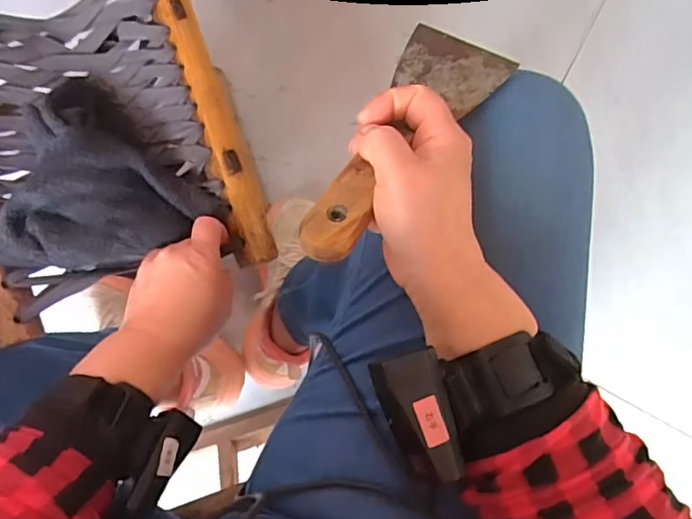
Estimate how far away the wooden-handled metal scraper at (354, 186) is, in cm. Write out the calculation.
Opposite edges: (491, 51), (305, 256)
Actual span: about 16.4 cm
Span in pixels = sqrt((491 - 305)^2 + (256 - 51)^2) = 277 px
Focal length: about 550 px
Distance = focal length * actual span / span in pixels = 550 * 16.4 / 277 = 32.6 cm
